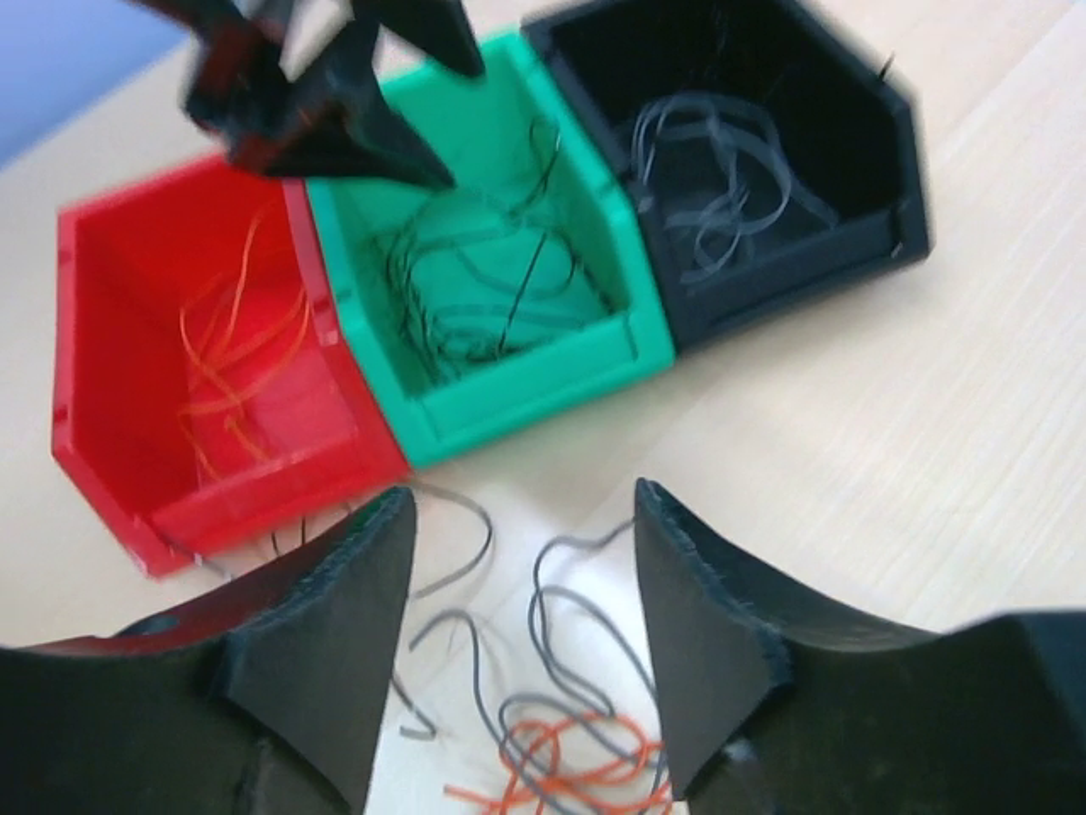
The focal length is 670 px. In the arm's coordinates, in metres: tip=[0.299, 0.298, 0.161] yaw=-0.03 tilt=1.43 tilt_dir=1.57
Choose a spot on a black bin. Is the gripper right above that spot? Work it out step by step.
Black bin: at (752, 233)
Where the gripper would land: (594, 639)
Offset right in the image ≈ 0.090 m
Offset up in the image ≈ 0.189 m
Image right, in the arm's axes = (cos(yaw), sin(yaw)) = (cos(-0.03), sin(-0.03)) = (1.000, -0.030)
Image up, in the arm's axes = (-sin(yaw), cos(yaw)) = (0.030, 1.000)
Move = offset right * image right + offset up * image up = 0.090 * (1.000, -0.030) + 0.189 * (0.030, 1.000) = (0.096, 0.186) m
Target = tip + move = (0.299, 0.298) + (0.096, 0.186) = (0.395, 0.484) m
Distance to move = sqrt(0.096^2 + 0.186^2) = 0.209 m
Lined up (within 0.02 m)? 0.209 >= 0.02, so no
